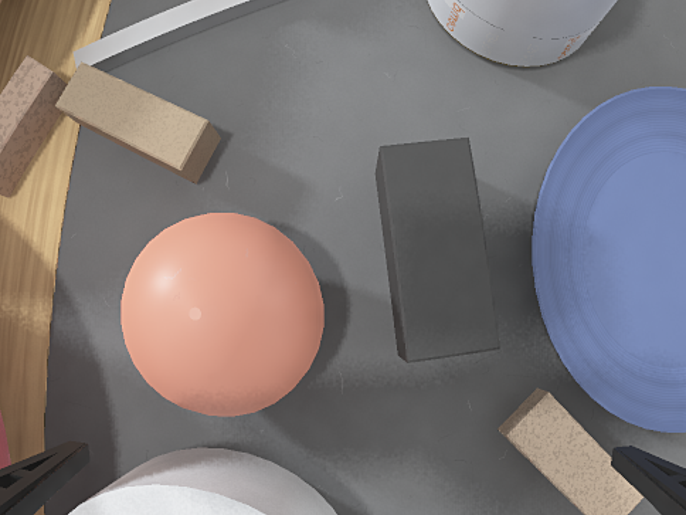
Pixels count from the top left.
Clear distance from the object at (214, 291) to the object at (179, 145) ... 2 centimeters
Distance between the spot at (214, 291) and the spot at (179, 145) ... 7 centimeters
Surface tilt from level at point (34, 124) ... 90°
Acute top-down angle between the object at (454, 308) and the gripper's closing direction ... 83°
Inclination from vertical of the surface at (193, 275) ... 69°
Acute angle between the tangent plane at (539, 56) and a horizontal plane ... 90°
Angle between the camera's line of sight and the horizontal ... 84°
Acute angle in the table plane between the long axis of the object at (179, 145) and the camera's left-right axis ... 26°
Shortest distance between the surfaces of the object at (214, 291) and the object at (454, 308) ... 2 centimeters
